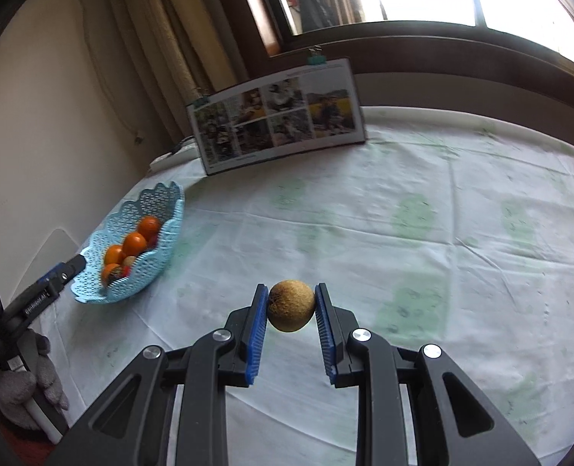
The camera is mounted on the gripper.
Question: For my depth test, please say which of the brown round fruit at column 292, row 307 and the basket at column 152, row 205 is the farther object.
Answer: the basket

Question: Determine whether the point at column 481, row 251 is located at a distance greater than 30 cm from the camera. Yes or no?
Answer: no

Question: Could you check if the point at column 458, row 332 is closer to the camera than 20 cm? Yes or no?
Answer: yes

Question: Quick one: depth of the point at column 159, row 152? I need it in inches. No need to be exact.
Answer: 34 in

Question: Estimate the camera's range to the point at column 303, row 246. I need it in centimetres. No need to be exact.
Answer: 22 cm

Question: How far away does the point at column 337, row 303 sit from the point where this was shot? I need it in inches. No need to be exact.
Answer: 7 in

